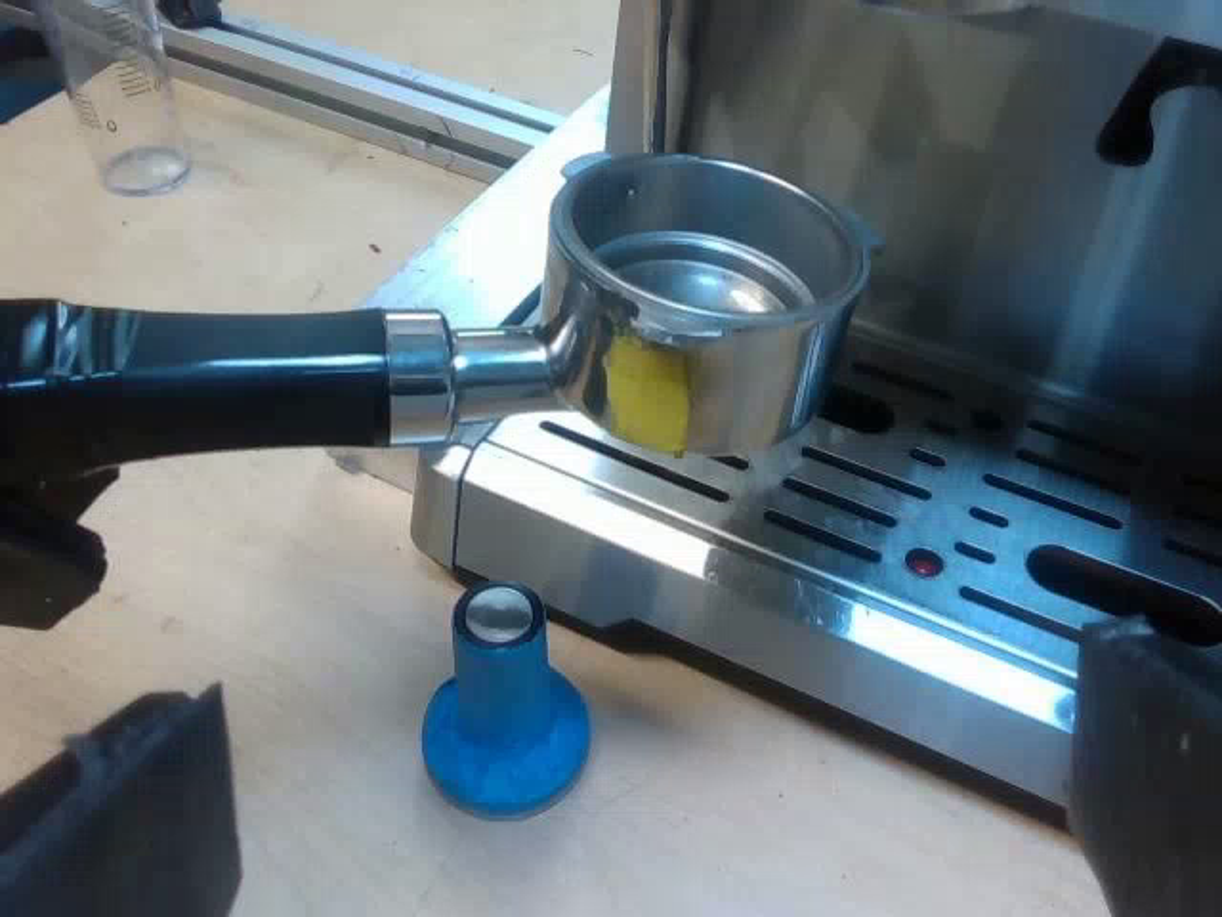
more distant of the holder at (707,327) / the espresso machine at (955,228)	the espresso machine
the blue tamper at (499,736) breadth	4.7 centimetres
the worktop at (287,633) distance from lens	38.7 centimetres
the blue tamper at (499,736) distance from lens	33.3 centimetres
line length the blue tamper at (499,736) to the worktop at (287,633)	9.5 centimetres
